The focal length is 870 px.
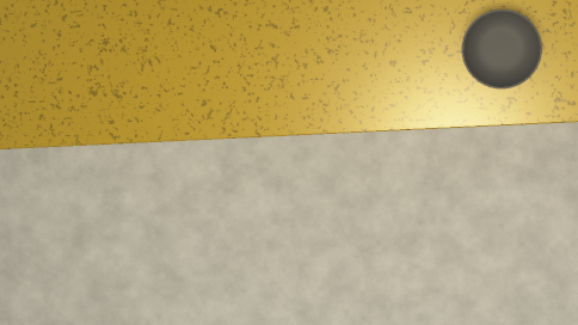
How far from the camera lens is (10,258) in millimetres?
2299

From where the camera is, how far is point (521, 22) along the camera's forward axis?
4.190 ft

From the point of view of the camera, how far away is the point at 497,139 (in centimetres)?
202.0

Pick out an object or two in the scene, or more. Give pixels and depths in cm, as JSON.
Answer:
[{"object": "bowl", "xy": [502, 49], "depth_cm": 129.9}]

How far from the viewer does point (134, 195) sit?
2.213 m

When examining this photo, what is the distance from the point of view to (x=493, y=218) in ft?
6.706
